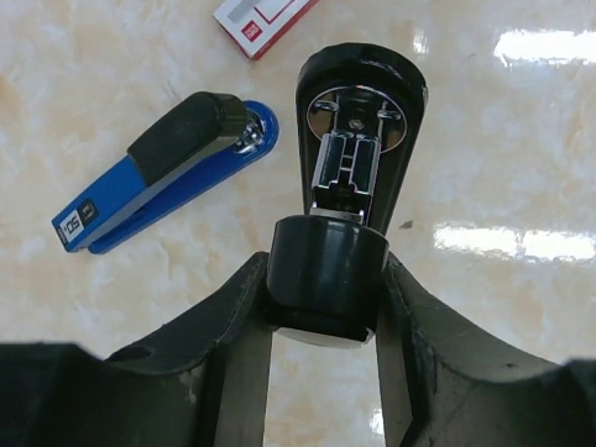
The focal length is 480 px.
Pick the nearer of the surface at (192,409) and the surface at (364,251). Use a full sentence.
Out of the surface at (192,409) and the surface at (364,251), closest to the camera is the surface at (192,409).
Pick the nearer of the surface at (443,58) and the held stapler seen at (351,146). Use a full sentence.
Out of the surface at (443,58) and the held stapler seen at (351,146), closest to the camera is the held stapler seen at (351,146).
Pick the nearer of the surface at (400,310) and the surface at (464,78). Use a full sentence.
Out of the surface at (400,310) and the surface at (464,78), closest to the camera is the surface at (400,310).
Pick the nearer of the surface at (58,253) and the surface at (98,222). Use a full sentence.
Out of the surface at (58,253) and the surface at (98,222), closest to the camera is the surface at (98,222).
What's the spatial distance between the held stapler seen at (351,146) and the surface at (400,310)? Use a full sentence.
The estimated distance from the surface at (400,310) to the held stapler seen at (351,146) is 4.6 cm.
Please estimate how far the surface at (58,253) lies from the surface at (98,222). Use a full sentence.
distance from the surface at (58,253) to the surface at (98,222) is roughly 7.7 cm
